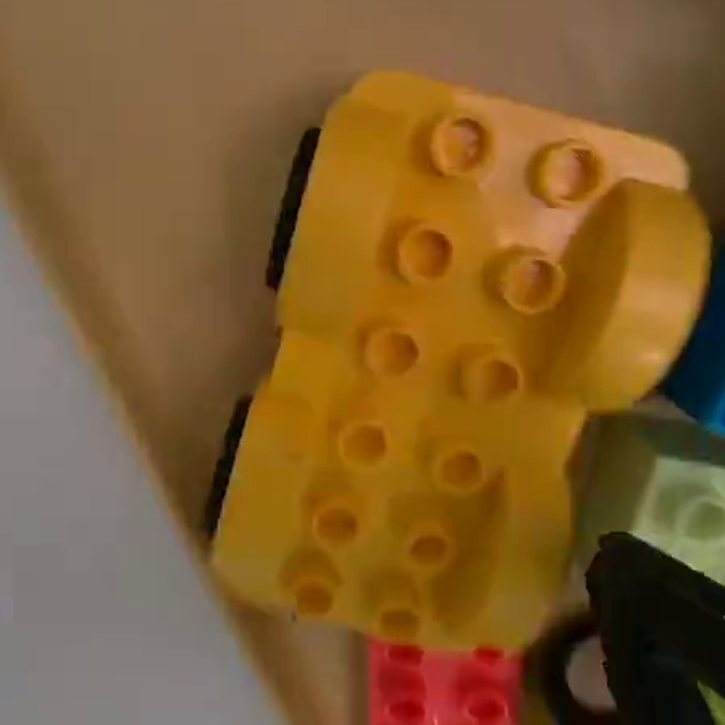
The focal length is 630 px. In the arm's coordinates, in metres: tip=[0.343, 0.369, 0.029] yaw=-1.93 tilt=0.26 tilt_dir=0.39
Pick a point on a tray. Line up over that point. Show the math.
Tray: at (128, 46)
Where the gripper would land: (308, 503)
Gap right in the image ≈ -0.037 m
Gap up in the image ≈ 0.082 m
Image right, in the arm's axes = (cos(yaw), sin(yaw)) = (cos(-1.93), sin(-1.93)) = (-0.352, -0.936)
Image up, in the arm's axes = (-sin(yaw), cos(yaw)) = (0.936, -0.352)
Move = gap right × image right + gap up × image up = -0.037 × (-0.352, -0.936) + 0.082 × (0.936, -0.352) = (0.090, 0.006) m
Target = tip + move = (0.343, 0.369) + (0.090, 0.006) = (0.433, 0.375) m
Distance to move = √(0.090² + 0.006²) = 0.090 m
Lined up already (within 0.02 m)? 0.090 ≥ 0.02, so no
